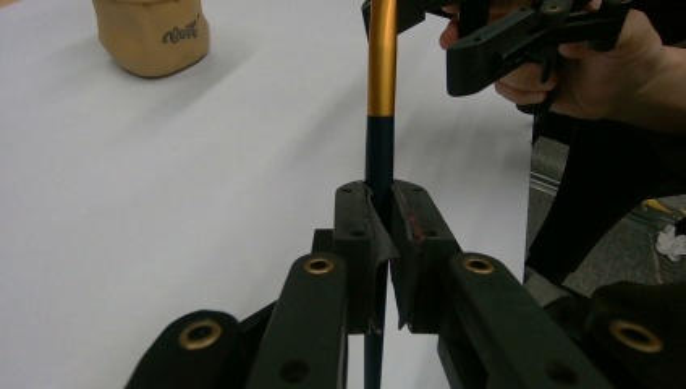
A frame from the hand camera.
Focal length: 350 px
Prompt: Say the depth of point (x=282, y=162). Use m. Reply in plain English.
Response: About 0.256 m.

Prompt: Say the depth of point (x=110, y=352). Use m. Reply in plain English.
Response: About 0.165 m.

Prompt: Say the depth of point (x=88, y=245). Use m. Reply in plain English.
Response: About 0.196 m.

Prompt: Say the depth of point (x=492, y=60). Use m. Reply in plain English.
Response: About 0.151 m.

Prompt: Say the depth of point (x=319, y=140). Use m. Reply in plain English.
Response: About 0.277 m.

Prompt: Say the depth of point (x=139, y=162). Use m. Reply in plain English.
Response: About 0.238 m.

Prompt: At what distance from the camera does point (x=96, y=239) appear? Use m. Reply in plain English.
Response: Somewhere near 0.199 m.

